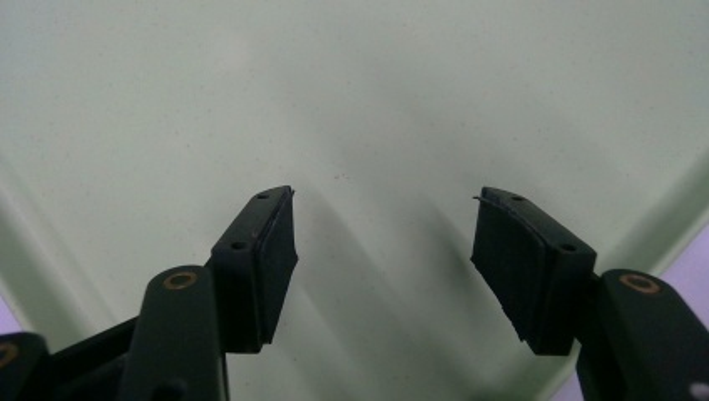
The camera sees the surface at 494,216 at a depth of 0.089 metres.
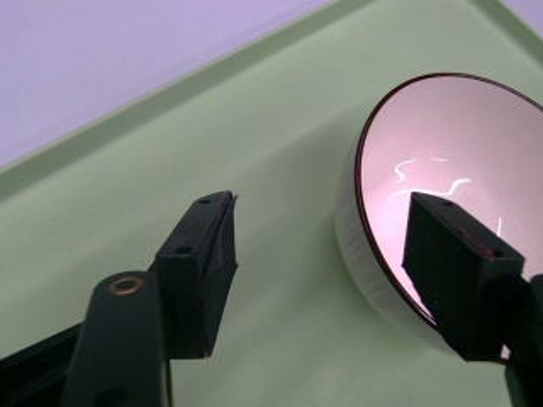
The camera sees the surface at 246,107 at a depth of 0.268 metres.
